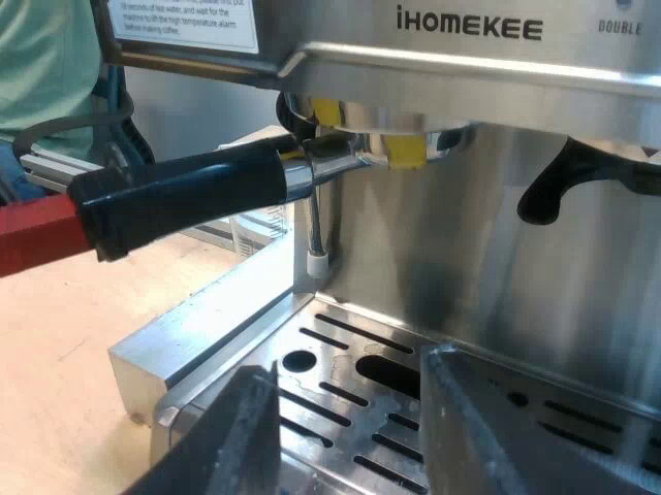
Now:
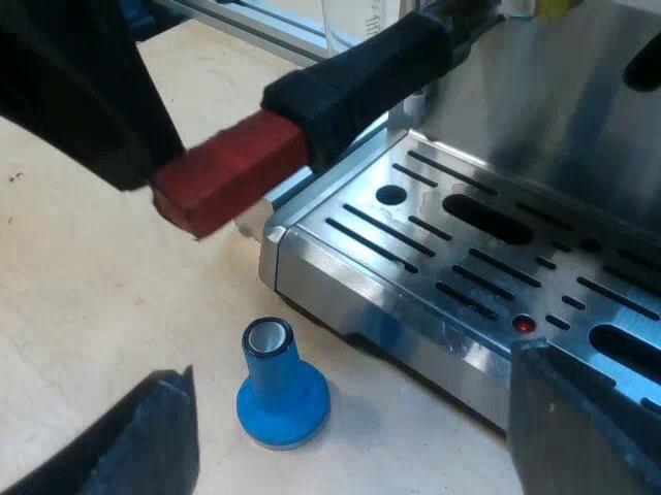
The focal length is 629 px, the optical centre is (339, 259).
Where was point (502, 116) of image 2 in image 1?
[408, 271]
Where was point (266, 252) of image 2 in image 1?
[157, 438]
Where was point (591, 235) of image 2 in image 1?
[516, 390]
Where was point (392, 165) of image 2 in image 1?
[300, 330]
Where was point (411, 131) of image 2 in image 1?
[318, 294]
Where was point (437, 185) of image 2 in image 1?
[348, 347]
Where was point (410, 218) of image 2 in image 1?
[321, 384]
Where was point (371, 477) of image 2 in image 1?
out of view
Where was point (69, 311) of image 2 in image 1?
out of view
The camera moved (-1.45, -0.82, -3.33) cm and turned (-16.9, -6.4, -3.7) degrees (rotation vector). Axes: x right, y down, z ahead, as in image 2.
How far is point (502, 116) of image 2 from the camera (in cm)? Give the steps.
Same point in image 1: (408, 271)
Lens distortion: small
With the camera's turn undone = (408, 271) rotated by (16.9, 6.4, 3.7) degrees = (490, 86)
Shift in y = 86 - 116 = -30 px
Pixels from centre = 86 - 259 = -173 px
Depth = (focal length * move down - pixels from centre * move ahead) / shift = (629 * (-0.82) - (-173) * (-3.33)) / (-30) = (-515.78 - 576.09) / (-30) = -1091.87 / (-30) = 36.4 cm
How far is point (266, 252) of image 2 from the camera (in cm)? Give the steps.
Same point in image 1: (157, 438)
Lens distortion: small
With the camera's turn undone = (157, 438) rotated by (16.9, 6.4, 3.7) degrees = (232, 237)
Shift in x = 232 - 266 = -34 px
Pixels from centre = 232 - 339 = -107 px
Depth = (focal length * move right - pixels from centre * move ahead) / shift = (629 * (-1.45) - (-107) * (-3.33)) / (-34) = (-912.05 - 356.31) / (-34) = -1268.36 / (-34) = 37.3 cm
